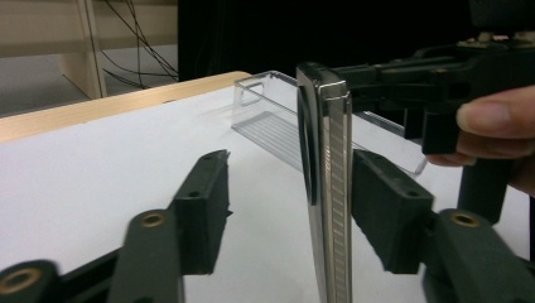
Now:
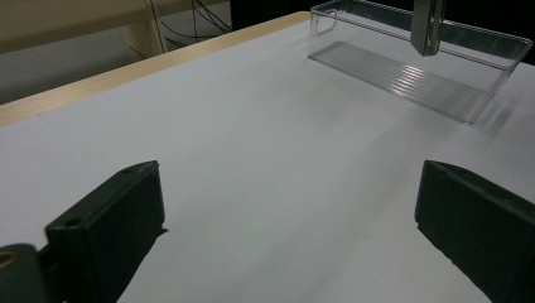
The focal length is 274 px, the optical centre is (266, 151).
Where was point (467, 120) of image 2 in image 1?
hidden
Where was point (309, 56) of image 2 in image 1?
[233, 126]
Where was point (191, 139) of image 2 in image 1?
[54, 235]
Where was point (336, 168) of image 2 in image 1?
[234, 281]
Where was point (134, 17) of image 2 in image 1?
[68, 46]
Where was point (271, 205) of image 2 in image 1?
out of view
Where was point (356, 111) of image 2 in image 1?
[271, 199]
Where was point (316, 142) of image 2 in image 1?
hidden
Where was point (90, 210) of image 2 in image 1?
on the gripper
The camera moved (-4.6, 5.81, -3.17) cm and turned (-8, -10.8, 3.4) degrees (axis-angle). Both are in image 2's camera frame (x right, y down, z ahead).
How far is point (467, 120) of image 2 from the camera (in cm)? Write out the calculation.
In image 1: hidden, so can't triangulate
Estimated depth ≈ 32.2 cm
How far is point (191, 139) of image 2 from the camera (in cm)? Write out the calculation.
In image 1: (54, 235)
Lens distortion: small
Corrected for the turn = (54, 235) rotated by (8, 10.8, -3.4) degrees = (135, 197)
Shift in y = 197 - 139 = 58 px
Pixels from centre = 197 - 151 = 46 px
Depth = (focal length · move down - pixels from centre · move ahead) / shift = (274 · 5.81 - 46 · (-3.17)) / 58 = (1591.94 - (-145.82)) / 58 = 1737.76 / 58 = 30.0 cm
